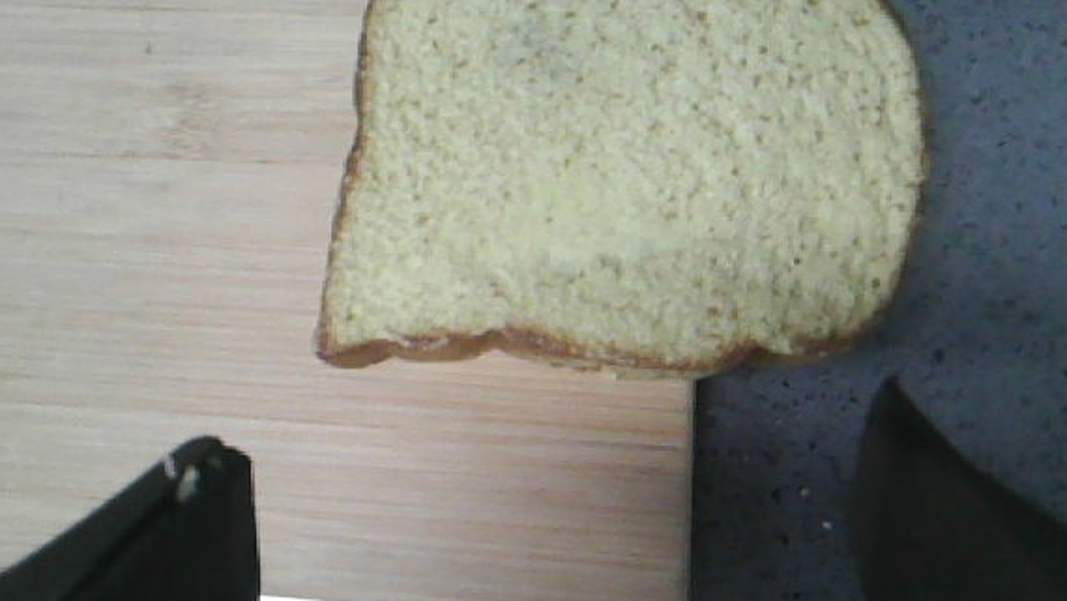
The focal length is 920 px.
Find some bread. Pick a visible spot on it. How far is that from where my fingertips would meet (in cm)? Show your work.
Where the fingertips would meet: pixel (553, 497), depth ≈ 11.7 cm
Bread: pixel (637, 154), depth ≈ 22.4 cm
Ahead = object depth - fingertip depth = 22.4 - 11.7 = 10.7 cm
Right of the fingertips ≈ 2.3 cm
Down from the fingertips ≈ -5.4 cm
Total distance = sqrt(ahead^2 + right^2 + down^2) = sqrt(10.7^2 + 2.3^2 + (-5.4)^2) = 12.2 cm
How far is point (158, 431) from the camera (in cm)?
23.6
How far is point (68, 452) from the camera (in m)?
0.237
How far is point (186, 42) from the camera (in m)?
0.265
